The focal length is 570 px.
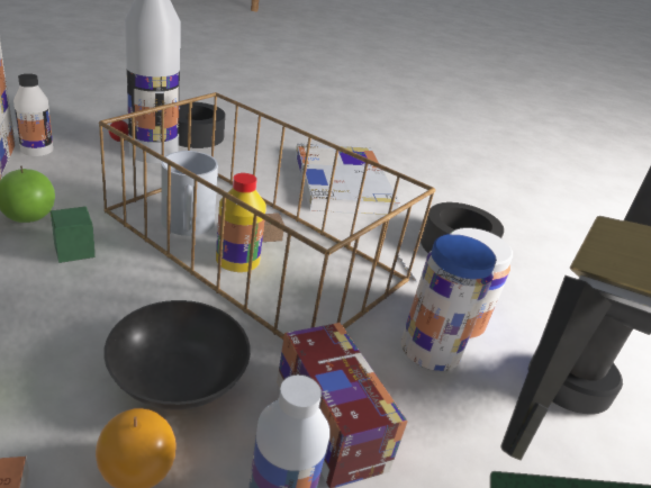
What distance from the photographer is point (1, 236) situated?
0.732 m

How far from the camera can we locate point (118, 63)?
1392 millimetres

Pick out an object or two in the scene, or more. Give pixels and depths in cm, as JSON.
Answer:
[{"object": "bottle", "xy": [288, 451], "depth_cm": 42.1}, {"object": "mug", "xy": [186, 193], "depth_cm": 74.2}, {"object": "book", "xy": [344, 181], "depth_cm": 97.1}]

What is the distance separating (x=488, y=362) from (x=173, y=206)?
0.450m

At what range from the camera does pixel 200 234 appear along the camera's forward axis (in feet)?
2.669

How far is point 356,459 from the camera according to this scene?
1.652 ft

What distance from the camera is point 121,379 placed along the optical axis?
0.544m

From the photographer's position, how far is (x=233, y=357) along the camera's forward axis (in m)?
0.598

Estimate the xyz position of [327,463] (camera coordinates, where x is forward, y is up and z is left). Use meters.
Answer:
(0.511, -0.194, -0.001)

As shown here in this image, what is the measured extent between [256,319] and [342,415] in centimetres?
21.3

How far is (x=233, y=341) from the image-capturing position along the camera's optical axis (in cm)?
60.9

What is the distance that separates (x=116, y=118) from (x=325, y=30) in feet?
4.438

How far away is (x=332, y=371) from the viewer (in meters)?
0.534

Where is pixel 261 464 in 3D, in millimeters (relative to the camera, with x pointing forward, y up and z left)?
(442, -171, 50)
